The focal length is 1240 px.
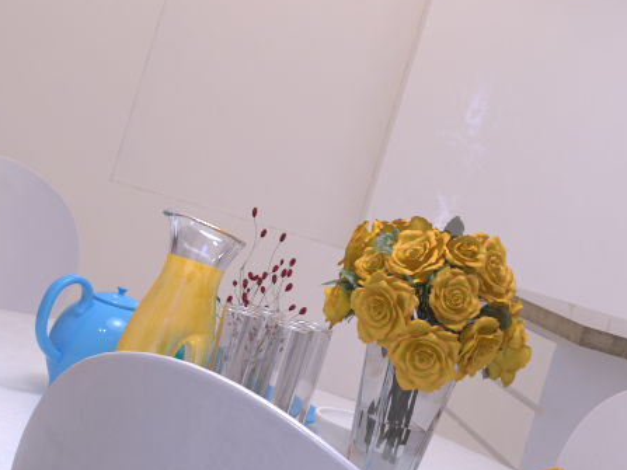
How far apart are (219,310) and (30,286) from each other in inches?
140

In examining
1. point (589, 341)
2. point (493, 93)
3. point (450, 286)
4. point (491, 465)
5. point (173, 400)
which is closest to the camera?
point (173, 400)

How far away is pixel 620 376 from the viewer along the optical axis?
2865 millimetres

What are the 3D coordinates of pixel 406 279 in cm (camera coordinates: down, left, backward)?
(5, -10, -133)

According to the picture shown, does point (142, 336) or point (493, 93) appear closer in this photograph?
point (142, 336)

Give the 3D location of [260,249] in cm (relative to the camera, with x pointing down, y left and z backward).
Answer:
(7, 26, -605)

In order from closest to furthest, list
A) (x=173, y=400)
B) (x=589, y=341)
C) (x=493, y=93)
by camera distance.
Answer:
(x=173, y=400), (x=589, y=341), (x=493, y=93)

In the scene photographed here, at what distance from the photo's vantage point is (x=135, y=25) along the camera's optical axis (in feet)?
19.3

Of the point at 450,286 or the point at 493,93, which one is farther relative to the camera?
the point at 493,93

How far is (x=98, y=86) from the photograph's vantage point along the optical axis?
5882 mm

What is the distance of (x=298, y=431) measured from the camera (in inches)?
27.7

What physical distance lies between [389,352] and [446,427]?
2.22 m

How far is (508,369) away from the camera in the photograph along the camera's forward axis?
4.62 feet

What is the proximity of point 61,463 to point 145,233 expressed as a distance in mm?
5166

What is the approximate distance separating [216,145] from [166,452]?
5403 millimetres

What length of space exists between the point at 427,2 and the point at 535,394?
364cm

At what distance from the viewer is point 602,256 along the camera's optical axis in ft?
20.7

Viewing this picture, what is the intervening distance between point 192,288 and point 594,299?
17.0ft

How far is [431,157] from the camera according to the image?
6.13m

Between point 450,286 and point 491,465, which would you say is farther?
point 491,465

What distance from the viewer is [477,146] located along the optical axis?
6157mm

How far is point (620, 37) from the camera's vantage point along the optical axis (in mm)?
6215

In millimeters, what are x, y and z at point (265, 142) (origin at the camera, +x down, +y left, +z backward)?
(-458, 234, -6147)
